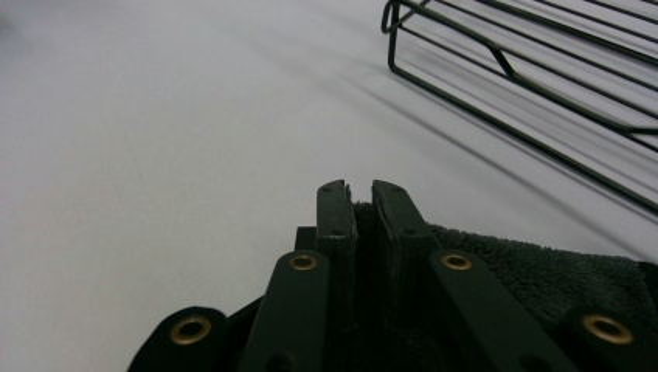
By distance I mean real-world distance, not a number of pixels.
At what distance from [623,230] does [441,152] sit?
0.091 metres

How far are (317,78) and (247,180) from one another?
3.42 inches

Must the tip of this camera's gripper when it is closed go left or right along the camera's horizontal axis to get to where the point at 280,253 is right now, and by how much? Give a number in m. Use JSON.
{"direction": "left", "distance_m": 0.032}

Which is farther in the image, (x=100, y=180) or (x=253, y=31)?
(x=253, y=31)

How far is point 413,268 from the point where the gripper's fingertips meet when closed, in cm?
3.6

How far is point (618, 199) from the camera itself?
0.167 metres

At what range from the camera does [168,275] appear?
158mm

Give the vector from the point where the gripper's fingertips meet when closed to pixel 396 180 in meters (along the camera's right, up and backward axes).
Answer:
(0.027, 0.009, -0.067)

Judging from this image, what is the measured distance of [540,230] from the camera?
0.527 ft

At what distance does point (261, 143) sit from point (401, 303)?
13.8cm

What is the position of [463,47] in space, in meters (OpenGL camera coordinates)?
(0.093, 0.096, -0.231)

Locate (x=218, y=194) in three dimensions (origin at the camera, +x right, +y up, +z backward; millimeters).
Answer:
(-59, -5, -180)

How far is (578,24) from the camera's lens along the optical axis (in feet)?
0.782

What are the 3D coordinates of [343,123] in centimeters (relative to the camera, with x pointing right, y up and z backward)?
(0.9, 3.7, -20.1)

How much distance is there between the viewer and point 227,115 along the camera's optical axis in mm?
209

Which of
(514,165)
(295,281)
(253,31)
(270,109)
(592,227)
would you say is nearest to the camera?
(295,281)

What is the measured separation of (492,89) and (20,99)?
0.311 metres

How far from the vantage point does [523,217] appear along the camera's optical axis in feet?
0.539

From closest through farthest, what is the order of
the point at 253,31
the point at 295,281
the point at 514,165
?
the point at 295,281 < the point at 514,165 < the point at 253,31

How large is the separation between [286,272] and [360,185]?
0.113 metres

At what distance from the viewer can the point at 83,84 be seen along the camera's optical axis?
0.232 meters

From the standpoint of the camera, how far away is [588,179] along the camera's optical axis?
0.174 meters

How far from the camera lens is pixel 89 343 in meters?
0.144

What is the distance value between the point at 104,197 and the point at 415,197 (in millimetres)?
167

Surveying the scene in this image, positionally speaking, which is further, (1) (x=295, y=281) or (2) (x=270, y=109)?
(2) (x=270, y=109)

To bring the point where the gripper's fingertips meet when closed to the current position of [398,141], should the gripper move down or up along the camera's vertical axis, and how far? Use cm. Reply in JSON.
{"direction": "up", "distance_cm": 3.2}

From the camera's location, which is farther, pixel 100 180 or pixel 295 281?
pixel 100 180
